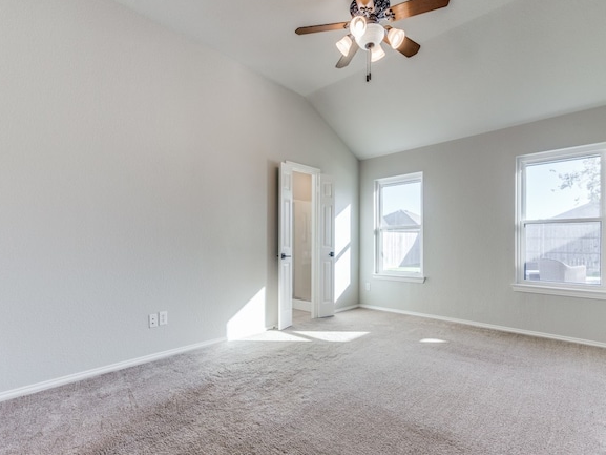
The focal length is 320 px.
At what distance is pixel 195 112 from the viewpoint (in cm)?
339

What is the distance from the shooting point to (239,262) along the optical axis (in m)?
3.73

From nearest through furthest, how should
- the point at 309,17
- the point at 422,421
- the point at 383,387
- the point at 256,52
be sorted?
the point at 422,421 → the point at 383,387 → the point at 309,17 → the point at 256,52

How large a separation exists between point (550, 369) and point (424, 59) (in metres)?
3.27

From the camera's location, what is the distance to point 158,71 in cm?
313

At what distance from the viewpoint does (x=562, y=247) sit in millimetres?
3716

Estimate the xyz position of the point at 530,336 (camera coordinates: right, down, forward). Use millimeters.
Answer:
(2661, 1280, 3734)

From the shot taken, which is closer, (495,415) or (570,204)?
(495,415)

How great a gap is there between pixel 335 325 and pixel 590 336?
278cm

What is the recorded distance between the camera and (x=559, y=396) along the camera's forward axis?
2318 millimetres

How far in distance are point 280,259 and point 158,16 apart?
2762 millimetres

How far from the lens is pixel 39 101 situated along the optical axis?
2480 millimetres

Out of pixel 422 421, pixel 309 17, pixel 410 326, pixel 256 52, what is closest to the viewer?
pixel 422 421

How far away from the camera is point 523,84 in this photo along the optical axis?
3472 millimetres

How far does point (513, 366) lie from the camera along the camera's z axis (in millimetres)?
2886

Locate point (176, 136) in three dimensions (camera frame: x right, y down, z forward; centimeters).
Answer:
(-125, -90, 324)

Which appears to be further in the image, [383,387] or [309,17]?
[309,17]

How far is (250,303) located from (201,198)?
4.45 ft

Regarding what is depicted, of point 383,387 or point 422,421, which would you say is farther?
point 383,387

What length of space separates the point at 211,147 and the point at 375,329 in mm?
2919

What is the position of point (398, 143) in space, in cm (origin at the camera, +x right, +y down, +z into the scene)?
(144, -126, 490)

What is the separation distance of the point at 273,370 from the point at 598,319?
3.44 m

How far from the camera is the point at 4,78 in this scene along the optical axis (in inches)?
92.3
